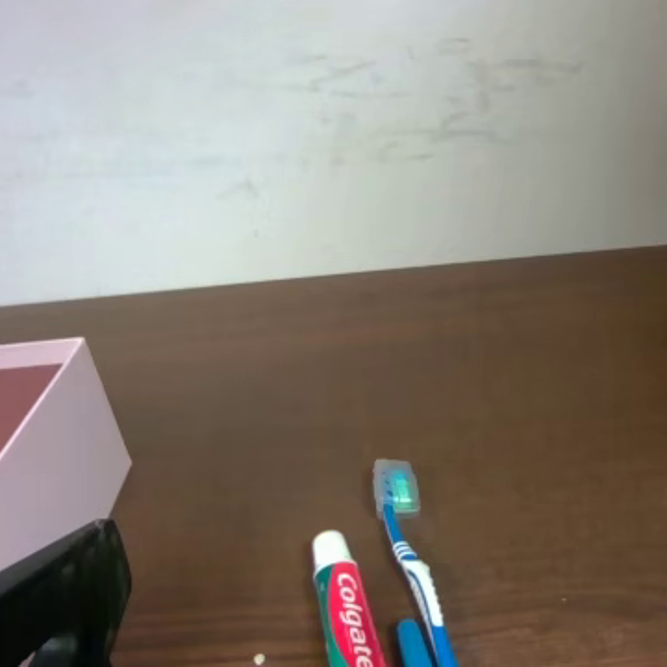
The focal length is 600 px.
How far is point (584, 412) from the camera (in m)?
0.40
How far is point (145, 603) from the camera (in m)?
0.29
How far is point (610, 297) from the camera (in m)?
0.54
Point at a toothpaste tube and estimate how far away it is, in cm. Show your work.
Position in the image: (349, 627)
Opposite edges: (322, 604), (366, 596)
Span in pixels = √((366 - 322)² + (604 - 596)²) = 45 px
True span ≈ 1.9 cm
Distance = focal length · true span / span in pixels = 600 · 1.9 / 45 = 25.3 cm
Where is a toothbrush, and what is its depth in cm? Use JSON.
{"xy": [393, 480], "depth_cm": 33.4}
